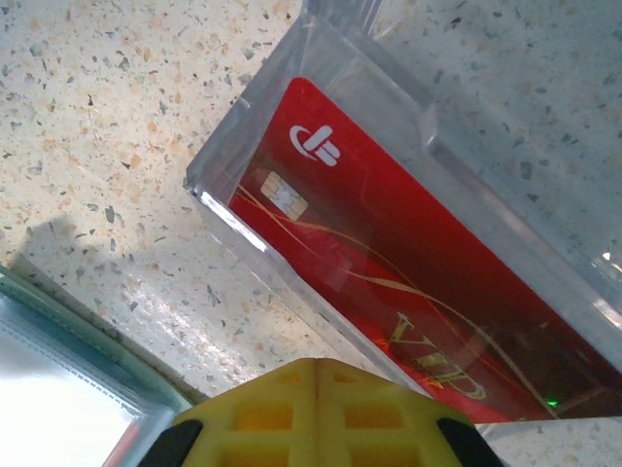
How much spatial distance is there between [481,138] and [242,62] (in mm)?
71

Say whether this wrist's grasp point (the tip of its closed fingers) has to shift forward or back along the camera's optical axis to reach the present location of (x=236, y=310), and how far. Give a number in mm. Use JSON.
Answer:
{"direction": "forward", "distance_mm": 24}

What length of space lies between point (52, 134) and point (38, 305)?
0.05 meters

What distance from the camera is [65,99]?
0.11 meters

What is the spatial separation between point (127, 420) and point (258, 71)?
0.11 metres

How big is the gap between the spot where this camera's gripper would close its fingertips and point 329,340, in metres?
0.02

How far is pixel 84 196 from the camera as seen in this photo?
4.58 inches

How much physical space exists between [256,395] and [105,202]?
80mm

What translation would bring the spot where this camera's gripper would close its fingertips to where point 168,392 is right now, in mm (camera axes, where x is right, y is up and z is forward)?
(-47, -14, 26)

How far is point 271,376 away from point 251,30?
9.2 cm

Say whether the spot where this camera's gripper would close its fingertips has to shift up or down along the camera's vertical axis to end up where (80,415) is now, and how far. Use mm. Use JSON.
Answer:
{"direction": "down", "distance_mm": 18}

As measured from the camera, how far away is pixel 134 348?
0.398 ft

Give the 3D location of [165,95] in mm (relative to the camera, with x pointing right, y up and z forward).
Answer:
(-43, 42, 111)

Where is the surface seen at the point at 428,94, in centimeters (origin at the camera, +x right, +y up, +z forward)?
(3.2, 3.9, 10.5)

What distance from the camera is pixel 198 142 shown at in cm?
11.2

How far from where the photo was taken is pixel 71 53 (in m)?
0.11

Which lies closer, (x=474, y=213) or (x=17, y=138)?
(x=474, y=213)

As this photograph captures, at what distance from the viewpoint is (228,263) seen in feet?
0.38

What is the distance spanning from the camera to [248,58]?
10.8cm

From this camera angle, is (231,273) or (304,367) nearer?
(304,367)

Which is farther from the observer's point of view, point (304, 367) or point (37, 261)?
point (37, 261)

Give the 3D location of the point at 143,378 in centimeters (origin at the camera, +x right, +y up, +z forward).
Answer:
(-5.3, -4.4, 11.9)

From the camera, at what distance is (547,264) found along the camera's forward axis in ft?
0.29

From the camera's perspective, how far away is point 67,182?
116 mm

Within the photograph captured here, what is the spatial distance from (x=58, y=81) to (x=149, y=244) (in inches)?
2.19
